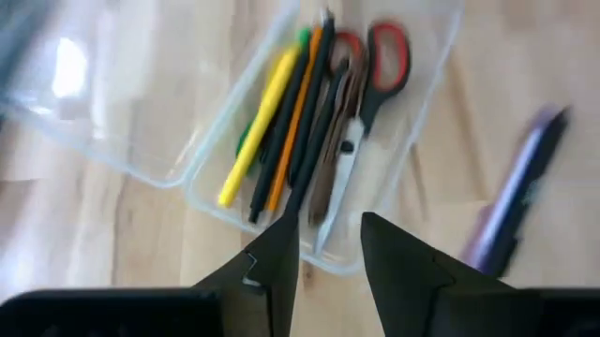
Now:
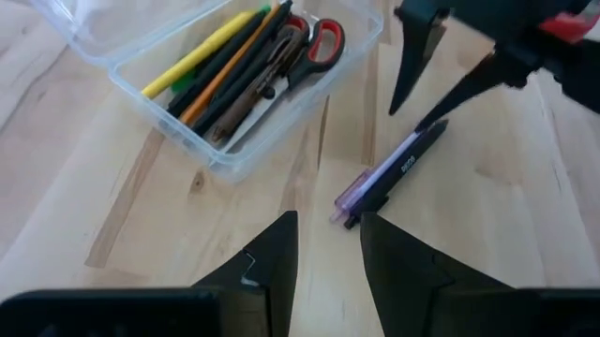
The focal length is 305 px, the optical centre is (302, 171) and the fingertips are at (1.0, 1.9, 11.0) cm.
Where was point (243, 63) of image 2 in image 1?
[306, 118]
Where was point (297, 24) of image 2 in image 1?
[349, 42]
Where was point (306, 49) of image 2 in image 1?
[368, 71]
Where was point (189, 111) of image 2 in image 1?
[272, 199]
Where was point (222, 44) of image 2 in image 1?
[278, 106]
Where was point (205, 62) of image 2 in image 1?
[268, 135]
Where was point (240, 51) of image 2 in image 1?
[299, 105]
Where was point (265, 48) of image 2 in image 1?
[323, 89]
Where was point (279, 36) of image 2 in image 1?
[335, 68]
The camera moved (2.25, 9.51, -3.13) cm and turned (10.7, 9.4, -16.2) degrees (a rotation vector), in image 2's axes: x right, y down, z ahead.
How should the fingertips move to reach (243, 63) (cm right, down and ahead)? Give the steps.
In image 1: (306, 118)
Lens distortion: small
With the camera's turn undone = (306, 118) rotated by (-10.7, -9.4, 16.2) degrees = (263, 171)
Parallax in y = 171 - 63 = 108 px
Pixels from centre = 171 - 171 = 0 px
Depth = (focal length × move down - pixels from centre × move ahead) / parallax = (305 × 9.51 - 0 × (-3.13)) / 108 = (2900.55 - 0) / 108 = 2900.55 / 108 = 26.9 cm
Right of the camera ≈ -5.3 cm
Down from the camera ≈ -9.7 cm
From the fingertips = (right, down, depth) - fingertips = (-5.3, -9.7, 26.9) - (1.0, 1.9, 11.0) = (-6.3, -11.6, 15.9) cm
Between the fingers? no
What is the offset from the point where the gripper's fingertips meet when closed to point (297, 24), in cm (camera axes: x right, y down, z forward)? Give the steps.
In image 1: (349, 42)
Lens distortion: small
With the camera's turn undone = (349, 42) rotated by (-10.7, -9.4, 16.2) degrees = (322, 116)
Parallax in y = 116 - 24 = 92 px
Pixels from centre = 116 - 171 = -55 px
Depth = (focal length × move down - pixels from centre × move ahead) / parallax = (305 × 9.51 - (-55) × (-3.13)) / 92 = (2900.55 - 172.15) / 92 = 2728.4 / 92 = 29.7 cm
Right of the camera ≈ -0.5 cm
Down from the camera ≈ -14.5 cm
From the fingertips = (right, down, depth) - fingertips = (-0.5, -14.5, 29.7) - (1.0, 1.9, 11.0) = (-1.5, -16.4, 18.7) cm
Between the fingers? no
